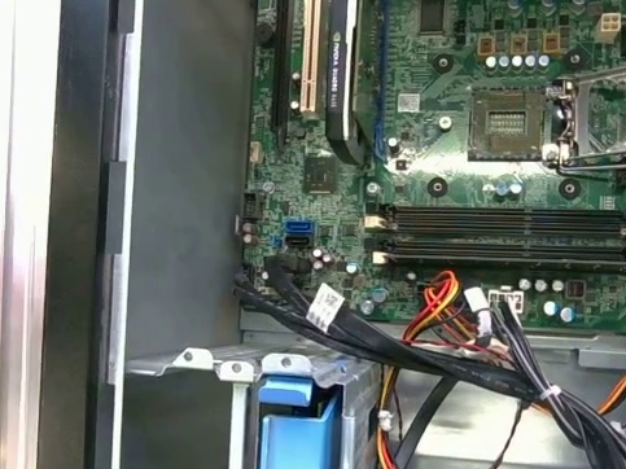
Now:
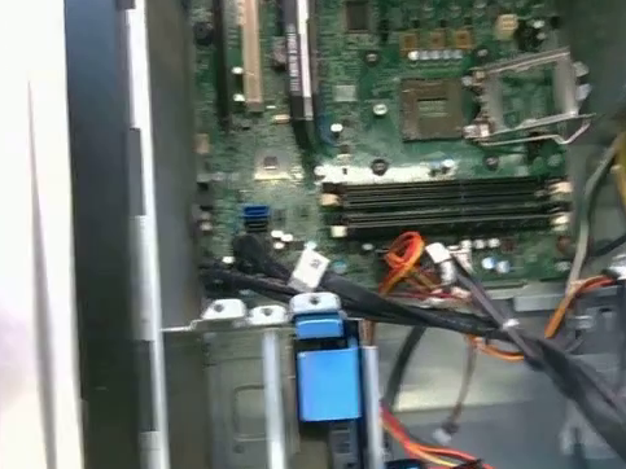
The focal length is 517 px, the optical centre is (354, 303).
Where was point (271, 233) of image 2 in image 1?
[312, 252]
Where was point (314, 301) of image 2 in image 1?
[286, 362]
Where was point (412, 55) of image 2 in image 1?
[490, 60]
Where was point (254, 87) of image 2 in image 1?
[309, 95]
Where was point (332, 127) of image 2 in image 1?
[389, 141]
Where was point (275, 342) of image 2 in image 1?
[245, 399]
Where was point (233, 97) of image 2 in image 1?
[291, 104]
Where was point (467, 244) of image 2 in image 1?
[525, 284]
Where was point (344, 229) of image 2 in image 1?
[383, 257]
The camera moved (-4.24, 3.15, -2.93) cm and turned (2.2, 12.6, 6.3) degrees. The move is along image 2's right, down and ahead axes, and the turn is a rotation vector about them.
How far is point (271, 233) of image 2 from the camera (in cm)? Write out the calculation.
Same point in image 1: (312, 252)
Lens distortion: small
Corrected for the turn = (312, 252) rotated by (-2.2, -12.6, -6.3) degrees = (189, 282)
Disparity in x = 189 - 271 = -82 px
Pixels from centre = 189 - 354 = -165 px
Depth = (focal length * move right - pixels from centre * move ahead) / disparity = (517 * (-4.24) - (-165) * (-2.93)) / (-82) = (-2192.08 - 483.45) / (-82) = -2675.53 / (-82) = 32.6 cm
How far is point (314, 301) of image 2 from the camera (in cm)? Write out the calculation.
Same point in image 1: (286, 362)
Lens distortion: small
Corrected for the turn = (286, 362) rotated by (-2.2, -12.6, -6.3) degrees = (173, 400)
Disparity in x = 173 - 314 = -141 px
Pixels from centre = 173 - 354 = -181 px
Depth = (focal length * move right - pixels from centre * move ahead) / disparity = (517 * (-4.24) - (-181) * (-2.93)) / (-141) = (-2192.08 - 530.33) / (-141) = -2722.41 / (-141) = 19.3 cm
